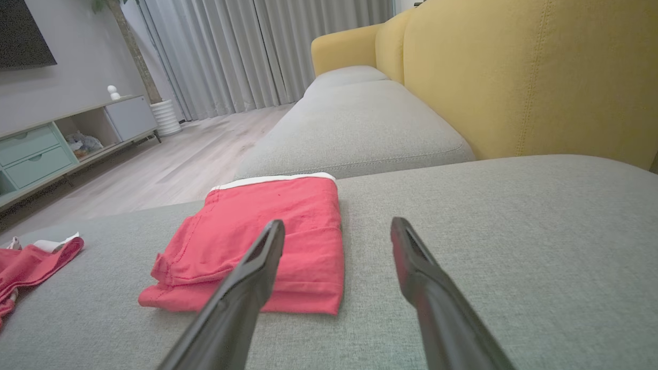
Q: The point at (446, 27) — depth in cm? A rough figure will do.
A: About 78 cm.
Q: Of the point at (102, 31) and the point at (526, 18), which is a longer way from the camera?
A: The point at (102, 31).
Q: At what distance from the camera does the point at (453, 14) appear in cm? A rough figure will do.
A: About 73 cm.
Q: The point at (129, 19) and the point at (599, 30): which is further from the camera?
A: The point at (129, 19).
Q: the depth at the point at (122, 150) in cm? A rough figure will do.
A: About 282 cm.
